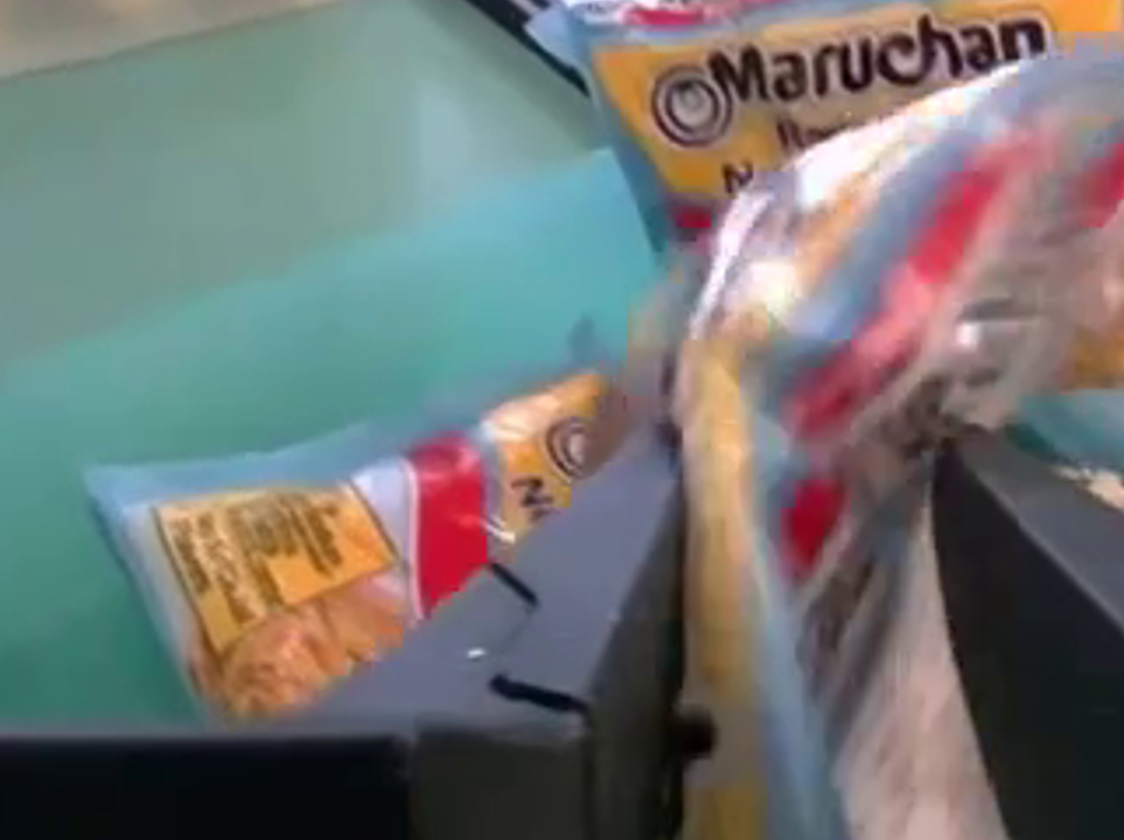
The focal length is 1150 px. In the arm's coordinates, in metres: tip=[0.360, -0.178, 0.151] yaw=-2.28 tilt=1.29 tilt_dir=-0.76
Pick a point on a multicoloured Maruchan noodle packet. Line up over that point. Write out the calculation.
Multicoloured Maruchan noodle packet: at (824, 369)
Going straight down, the gripper lands at: (846, 495)
Error right in the image ≈ -0.005 m
Error up in the image ≈ 0.004 m
Image right, in the arm's axes = (cos(yaw), sin(yaw)) = (cos(-2.28), sin(-2.28)) = (-0.651, -0.759)
Image up, in the arm's axes = (-sin(yaw), cos(yaw)) = (0.759, -0.651)
Move = error right × image right + error up × image up = -0.005 × (-0.651, -0.759) + 0.004 × (0.759, -0.651) = (0.006, 0.001) m
Target = tip + move = (0.360, -0.178) + (0.006, 0.001) = (0.366, -0.177) m
Distance to move = √(0.006² + 0.001²) = 0.006 m
Already lined up (within 0.02 m)? 0.006 < 0.02, so yes
